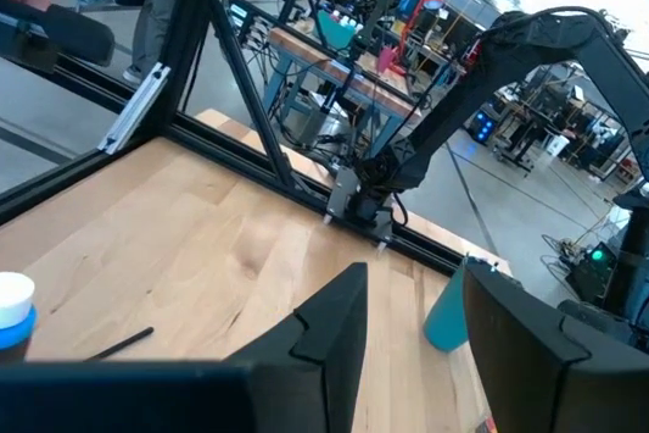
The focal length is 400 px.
**Question:** For the fingers to point straight at the bottle at pixel [15, 287], how much horizontal and vertical travel is needed (centimetres)? Round it.
**Answer:** left: 23, down: 7

**Question:** Suppose you drive the end effector forward by 6 centimeters. Would you still come up short of the bottle at pixel [15, 287]? True or false?
**Answer:** True

